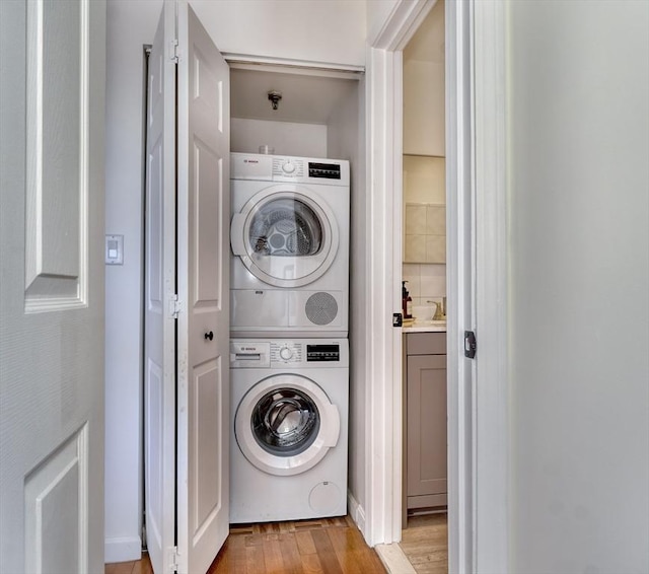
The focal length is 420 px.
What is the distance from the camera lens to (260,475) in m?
2.03

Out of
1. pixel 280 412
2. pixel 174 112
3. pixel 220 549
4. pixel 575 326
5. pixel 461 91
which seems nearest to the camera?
pixel 575 326

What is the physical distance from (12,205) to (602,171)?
818 millimetres

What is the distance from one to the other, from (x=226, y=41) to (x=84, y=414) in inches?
69.1

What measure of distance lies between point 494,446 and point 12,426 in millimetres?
828

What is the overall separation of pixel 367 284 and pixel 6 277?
5.01 feet

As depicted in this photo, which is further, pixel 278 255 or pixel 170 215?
pixel 278 255

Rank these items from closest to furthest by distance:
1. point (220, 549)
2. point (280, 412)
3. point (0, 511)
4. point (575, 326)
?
point (0, 511)
point (575, 326)
point (220, 549)
point (280, 412)

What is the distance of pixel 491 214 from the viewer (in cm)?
89

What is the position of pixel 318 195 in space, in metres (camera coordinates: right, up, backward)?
(-0.03, 0.46, -2.13)

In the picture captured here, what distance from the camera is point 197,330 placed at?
1.57 metres

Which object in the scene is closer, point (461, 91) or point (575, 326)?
point (575, 326)

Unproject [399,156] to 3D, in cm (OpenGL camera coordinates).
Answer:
(33, 58, -187)

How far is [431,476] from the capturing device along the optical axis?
199 centimetres

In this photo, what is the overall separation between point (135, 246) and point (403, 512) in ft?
5.56

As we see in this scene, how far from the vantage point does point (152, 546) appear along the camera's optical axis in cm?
167

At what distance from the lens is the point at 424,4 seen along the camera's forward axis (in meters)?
1.50

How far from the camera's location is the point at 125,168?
180cm

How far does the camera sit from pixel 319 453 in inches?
80.7

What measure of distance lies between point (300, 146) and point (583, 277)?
7.98ft

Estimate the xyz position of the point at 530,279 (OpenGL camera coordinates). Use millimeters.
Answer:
(400, 15, -816)

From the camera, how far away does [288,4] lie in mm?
1909

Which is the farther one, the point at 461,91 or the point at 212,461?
the point at 212,461
